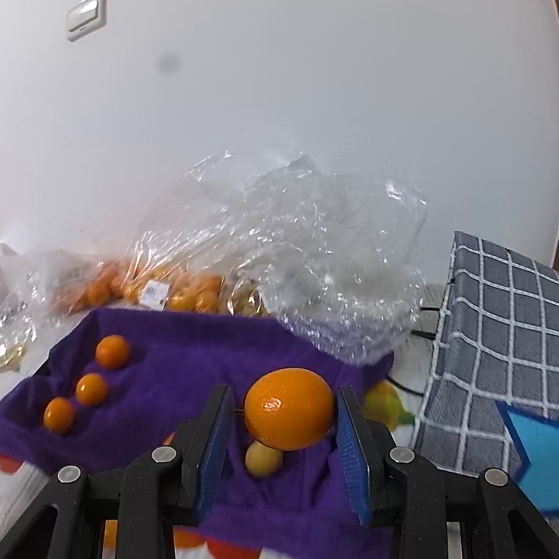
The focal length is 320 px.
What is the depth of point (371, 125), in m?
0.38
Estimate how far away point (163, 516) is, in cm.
5.8
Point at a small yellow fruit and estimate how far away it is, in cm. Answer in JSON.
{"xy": [263, 461], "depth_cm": 21.0}
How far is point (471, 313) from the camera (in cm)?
27.6
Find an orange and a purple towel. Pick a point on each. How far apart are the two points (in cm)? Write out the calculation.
Orange: at (289, 407), depth ≈ 9.8 cm
Purple towel: at (298, 513), depth ≈ 16.4 cm
Gap in the image plane ≈ 9.0 cm
Depth gap = 16.4 − 9.8 = 6.6 cm
Straight-line distance = √(gap in the image plane² + depth gap²) = √(9.0² + 6.6²) = 11.2 cm
